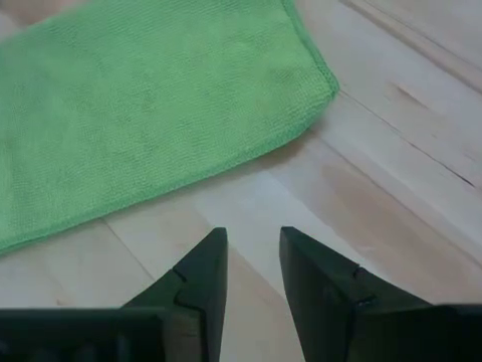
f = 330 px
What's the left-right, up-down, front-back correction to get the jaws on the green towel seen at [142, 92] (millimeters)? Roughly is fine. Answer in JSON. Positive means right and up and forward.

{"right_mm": -64, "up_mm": 36, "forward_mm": 126}

